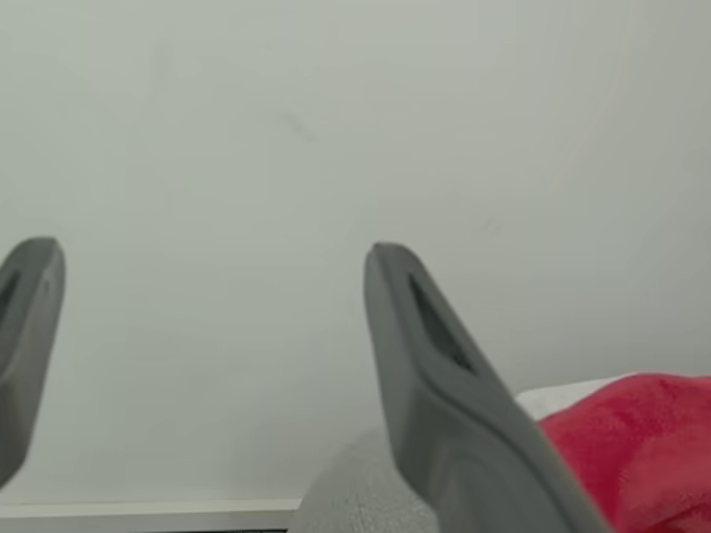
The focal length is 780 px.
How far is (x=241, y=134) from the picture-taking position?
0.578m

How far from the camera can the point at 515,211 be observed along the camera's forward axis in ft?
2.124

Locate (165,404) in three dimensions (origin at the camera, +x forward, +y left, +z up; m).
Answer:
(0.668, 0.167, -0.121)

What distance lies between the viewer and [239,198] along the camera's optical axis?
60.0 centimetres

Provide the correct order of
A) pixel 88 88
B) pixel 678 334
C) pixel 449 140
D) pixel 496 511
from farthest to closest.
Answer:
pixel 678 334 > pixel 449 140 > pixel 88 88 > pixel 496 511

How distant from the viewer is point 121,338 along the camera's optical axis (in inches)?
24.88

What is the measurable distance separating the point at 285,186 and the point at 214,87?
96mm

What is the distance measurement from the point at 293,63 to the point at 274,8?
4.2 cm

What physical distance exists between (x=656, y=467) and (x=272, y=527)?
51.2cm

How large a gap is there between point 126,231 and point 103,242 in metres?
0.021

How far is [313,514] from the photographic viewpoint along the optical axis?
16.64 inches

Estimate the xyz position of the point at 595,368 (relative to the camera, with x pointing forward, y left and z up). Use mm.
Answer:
(729, -206, -88)

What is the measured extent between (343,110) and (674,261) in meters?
0.313

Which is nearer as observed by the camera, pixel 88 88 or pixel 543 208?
pixel 88 88

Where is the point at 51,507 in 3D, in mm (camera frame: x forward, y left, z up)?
(691, 281, -223)

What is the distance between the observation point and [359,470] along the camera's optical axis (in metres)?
0.416

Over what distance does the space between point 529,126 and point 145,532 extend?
1.608ft

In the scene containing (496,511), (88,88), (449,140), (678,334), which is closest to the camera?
(496,511)

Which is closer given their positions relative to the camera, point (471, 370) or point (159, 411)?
point (471, 370)

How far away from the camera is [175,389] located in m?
0.662

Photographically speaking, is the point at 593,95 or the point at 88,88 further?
the point at 593,95

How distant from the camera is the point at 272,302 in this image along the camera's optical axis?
2.110 feet

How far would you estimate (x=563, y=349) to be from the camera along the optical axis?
0.714 metres
